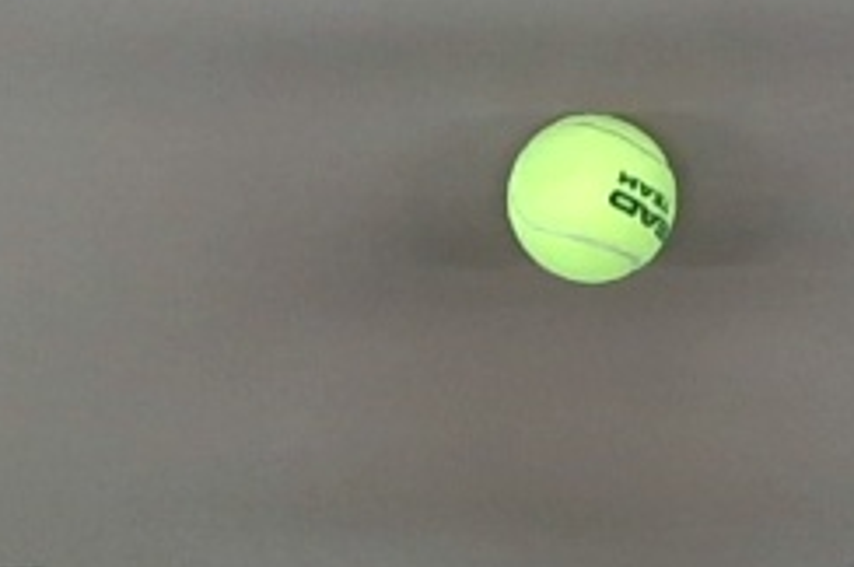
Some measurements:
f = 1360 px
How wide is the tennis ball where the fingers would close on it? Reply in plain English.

Just about 6.2 centimeters.

